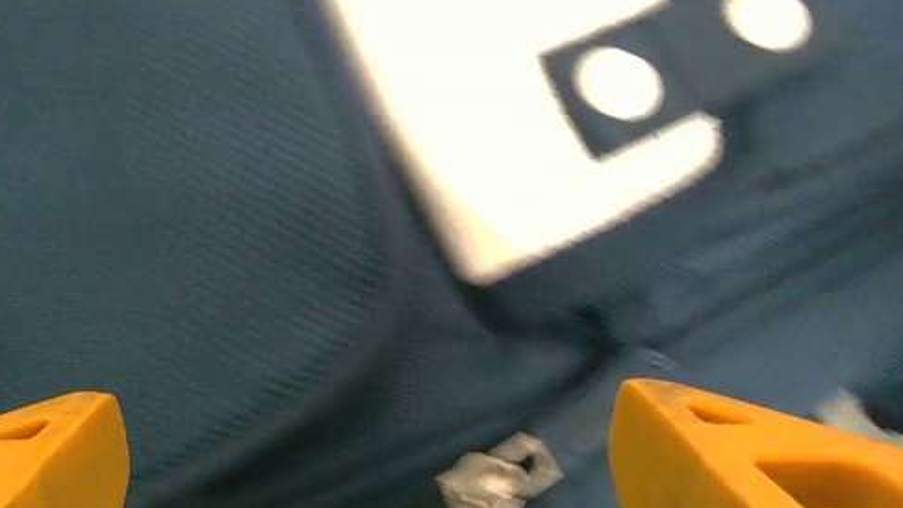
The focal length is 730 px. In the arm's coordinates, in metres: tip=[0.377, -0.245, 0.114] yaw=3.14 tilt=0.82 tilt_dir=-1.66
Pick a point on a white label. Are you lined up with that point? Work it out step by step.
White label: at (484, 58)
Spot straight below the gripper: (340, 420)
Error right in the image: about 0.028 m
Error up in the image: about 0.069 m
Image right, in the arm's axes = (cos(yaw), sin(yaw)) = (cos(3.14), sin(3.14)) = (-1.000, 0.002)
Image up, in the arm's axes = (-sin(yaw), cos(yaw)) = (-0.002, -1.000)
Move = error right * image right + error up * image up = 0.028 * (-1.000, 0.002) + 0.069 * (-0.002, -1.000) = (-0.028, -0.069) m
New position = tip + move = (0.377, -0.245) + (-0.028, -0.069) = (0.349, -0.314) m
Length of the move = sqrt((-0.028)^2 + (-0.069)^2) = 0.074 m
Lined up (within 0.02 m)? 0.074 >= 0.02, so no
